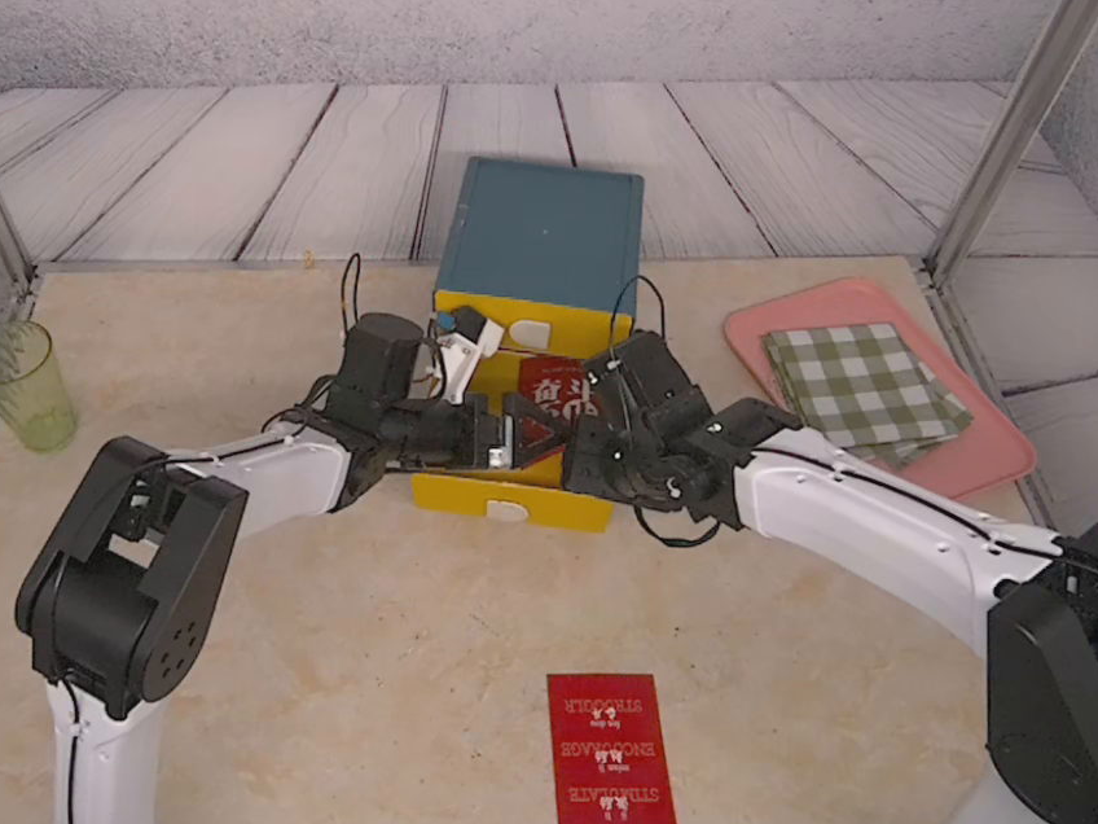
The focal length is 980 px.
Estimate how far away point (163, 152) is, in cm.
114.9
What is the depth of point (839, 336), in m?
1.135
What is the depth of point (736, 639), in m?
0.922
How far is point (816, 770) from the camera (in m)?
0.845
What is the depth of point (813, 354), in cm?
112.0
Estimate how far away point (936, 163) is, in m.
1.164
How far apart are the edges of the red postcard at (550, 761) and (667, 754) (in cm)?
10.3
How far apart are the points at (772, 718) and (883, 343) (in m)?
0.475
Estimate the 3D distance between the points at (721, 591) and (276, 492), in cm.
51.1
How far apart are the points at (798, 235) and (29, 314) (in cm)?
97.0
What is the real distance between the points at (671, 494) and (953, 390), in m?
0.601
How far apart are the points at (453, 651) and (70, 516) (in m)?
0.464
